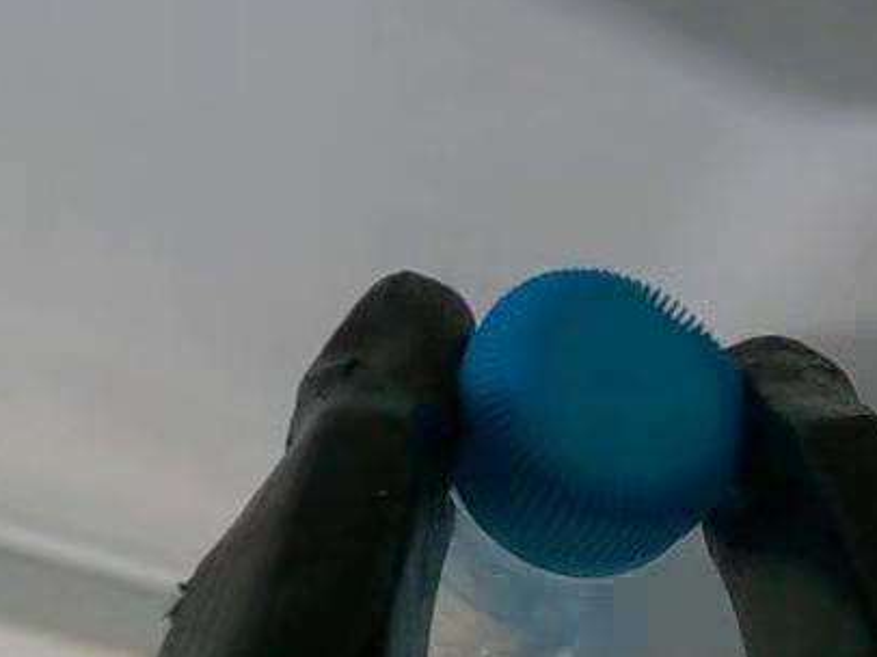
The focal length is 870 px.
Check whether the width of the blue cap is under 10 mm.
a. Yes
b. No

b

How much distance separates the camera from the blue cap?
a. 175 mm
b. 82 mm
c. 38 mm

b

